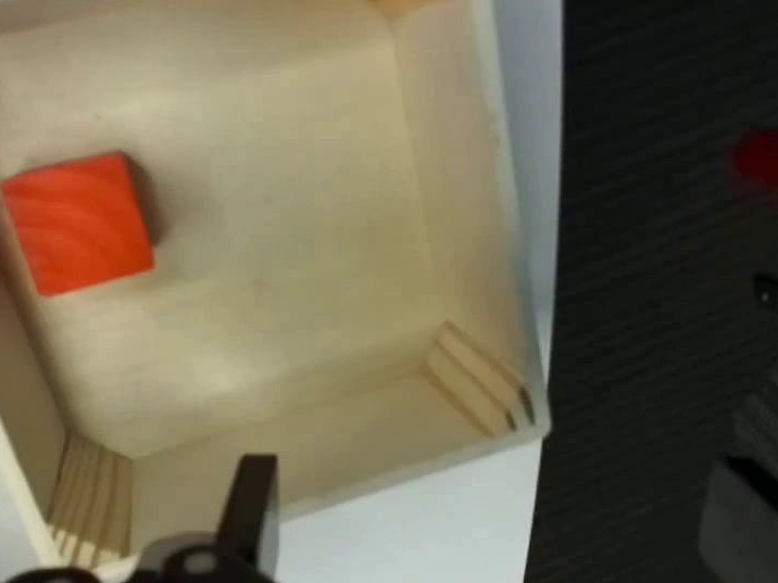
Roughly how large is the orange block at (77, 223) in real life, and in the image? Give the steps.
Physical span ~ 3.0 cm
Endpoints: (17, 240), (138, 207)
Apparent span = sqrt((138 - 17)**2 + (240 - 207)**2) = 125 px
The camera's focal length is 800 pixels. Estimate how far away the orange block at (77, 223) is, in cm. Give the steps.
Depth = focal length * physical span / apparent span = 800 * 3.0 / 125 = 19.2 cm
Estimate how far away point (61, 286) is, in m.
0.202
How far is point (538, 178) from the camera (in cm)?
25.2
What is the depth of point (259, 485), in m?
0.142
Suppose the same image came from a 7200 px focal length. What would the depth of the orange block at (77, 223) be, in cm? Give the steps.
Depth = focal length * physical span / apparent span = 7200 * 3.0 / 125 = 172.8 cm
